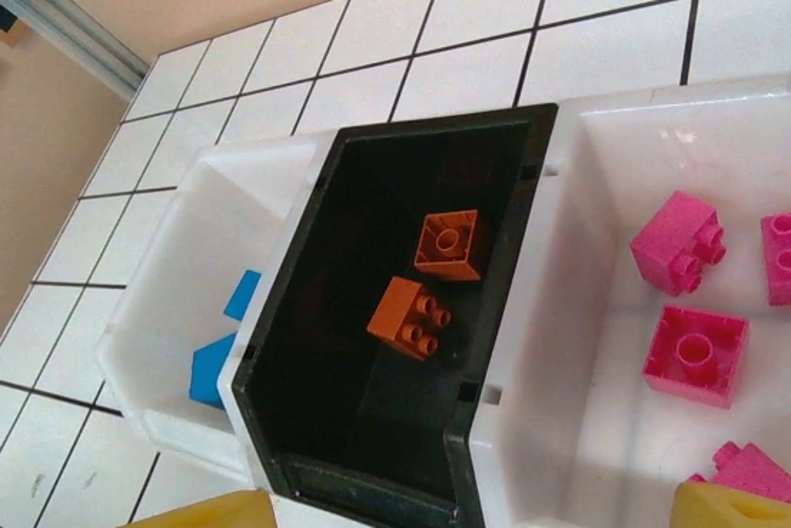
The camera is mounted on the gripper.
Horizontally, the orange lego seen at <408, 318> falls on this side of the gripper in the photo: left
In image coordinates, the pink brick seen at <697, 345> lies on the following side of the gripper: right.
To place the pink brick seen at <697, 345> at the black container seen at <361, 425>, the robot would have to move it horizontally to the left in the image.
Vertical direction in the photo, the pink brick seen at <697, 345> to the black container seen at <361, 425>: down.
